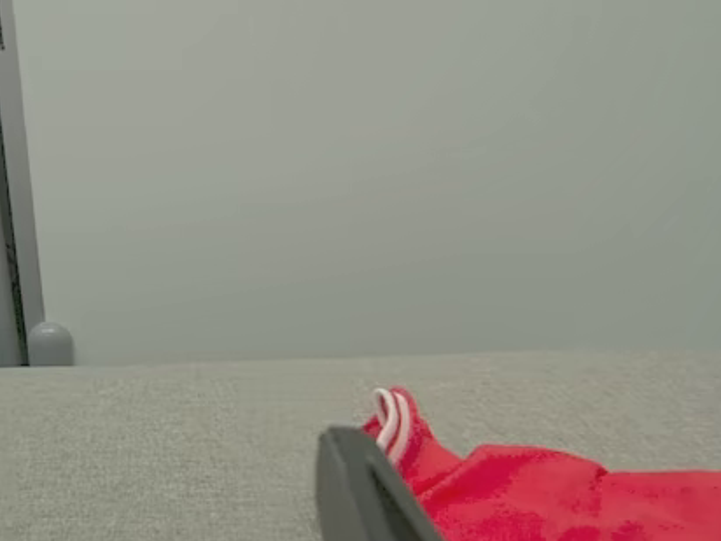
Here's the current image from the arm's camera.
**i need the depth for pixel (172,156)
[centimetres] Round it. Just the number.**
75

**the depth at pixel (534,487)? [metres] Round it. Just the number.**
0.28

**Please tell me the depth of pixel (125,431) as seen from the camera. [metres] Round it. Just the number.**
0.34

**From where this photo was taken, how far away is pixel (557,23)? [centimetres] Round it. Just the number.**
81

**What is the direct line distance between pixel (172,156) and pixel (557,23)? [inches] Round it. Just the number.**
13

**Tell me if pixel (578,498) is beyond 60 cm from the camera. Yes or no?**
no

